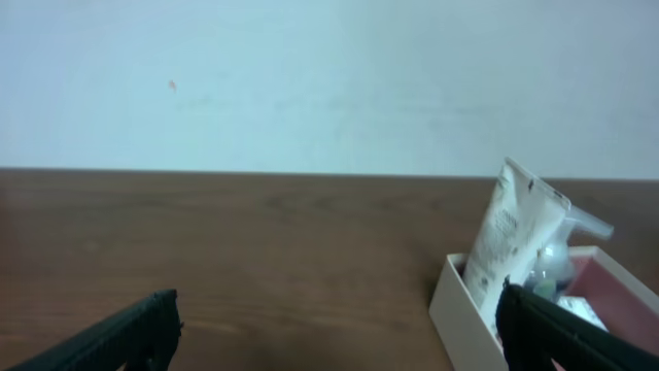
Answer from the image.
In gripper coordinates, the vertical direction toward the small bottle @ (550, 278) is down.
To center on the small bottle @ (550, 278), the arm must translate right.
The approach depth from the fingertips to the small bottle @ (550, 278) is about 7 inches.
